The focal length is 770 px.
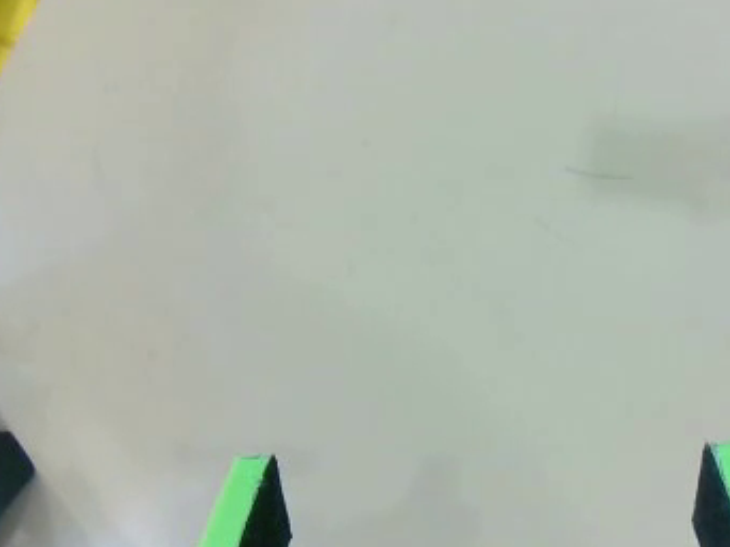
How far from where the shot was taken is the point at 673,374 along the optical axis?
31.2 cm

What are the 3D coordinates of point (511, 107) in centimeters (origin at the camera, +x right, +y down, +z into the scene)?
(6.1, -7.0, 31.7)

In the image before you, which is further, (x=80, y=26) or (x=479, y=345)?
(x=80, y=26)

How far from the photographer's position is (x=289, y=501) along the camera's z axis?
436 millimetres

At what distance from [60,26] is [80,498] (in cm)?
33.3

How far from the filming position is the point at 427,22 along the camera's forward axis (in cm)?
32.5

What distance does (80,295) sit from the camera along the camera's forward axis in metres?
0.479

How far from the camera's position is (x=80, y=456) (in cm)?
52.6

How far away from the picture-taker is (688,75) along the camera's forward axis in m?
0.279

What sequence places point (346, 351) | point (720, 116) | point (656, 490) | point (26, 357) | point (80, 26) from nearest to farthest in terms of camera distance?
1. point (720, 116)
2. point (656, 490)
3. point (346, 351)
4. point (80, 26)
5. point (26, 357)

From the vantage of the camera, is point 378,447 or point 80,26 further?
point 80,26

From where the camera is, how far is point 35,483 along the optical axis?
1.864ft

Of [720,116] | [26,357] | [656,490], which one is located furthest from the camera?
[26,357]

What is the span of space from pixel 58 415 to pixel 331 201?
291 millimetres

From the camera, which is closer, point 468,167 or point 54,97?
point 468,167

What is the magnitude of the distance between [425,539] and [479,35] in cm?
25.7

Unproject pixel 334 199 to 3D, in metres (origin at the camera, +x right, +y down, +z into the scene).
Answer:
(-0.015, -0.035, 0.370)

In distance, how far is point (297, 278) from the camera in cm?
39.2

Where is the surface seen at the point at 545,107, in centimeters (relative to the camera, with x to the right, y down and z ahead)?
(7.4, -6.9, 31.1)

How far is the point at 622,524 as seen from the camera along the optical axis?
34.1 cm

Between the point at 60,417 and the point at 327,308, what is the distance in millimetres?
258

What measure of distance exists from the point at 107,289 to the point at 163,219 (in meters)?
0.072

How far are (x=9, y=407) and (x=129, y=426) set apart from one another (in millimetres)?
141
